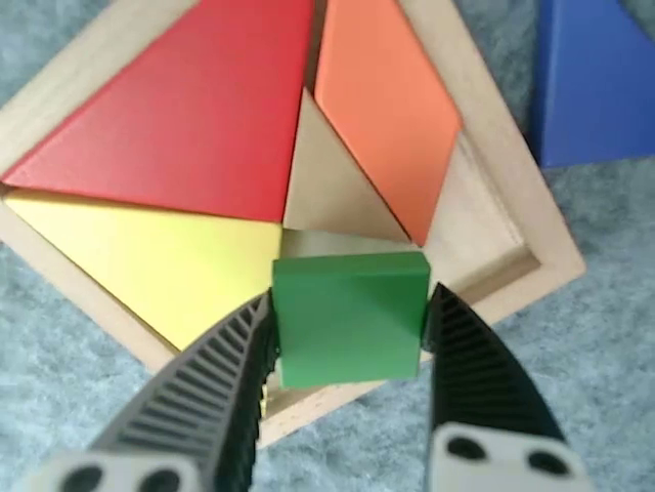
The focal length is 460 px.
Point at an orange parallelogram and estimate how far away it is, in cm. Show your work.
Pixel: (384, 103)
Opposite edges: (343, 141), (442, 85)
Apparent span = √((442 - 343)² + (141 - 85)²) = 114 px
True span ≈ 2.5 cm
Depth = focal length · true span / apparent span = 460 · 2.5 / 114 = 10.1 cm
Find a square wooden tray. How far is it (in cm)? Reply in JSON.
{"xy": [512, 169], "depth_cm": 11.2}
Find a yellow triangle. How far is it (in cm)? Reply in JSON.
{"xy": [155, 257], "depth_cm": 11.9}
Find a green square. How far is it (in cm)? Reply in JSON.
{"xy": [350, 319], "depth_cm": 11.1}
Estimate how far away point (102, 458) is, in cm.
7.3
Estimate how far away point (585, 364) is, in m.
0.151
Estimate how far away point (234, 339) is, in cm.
10.3
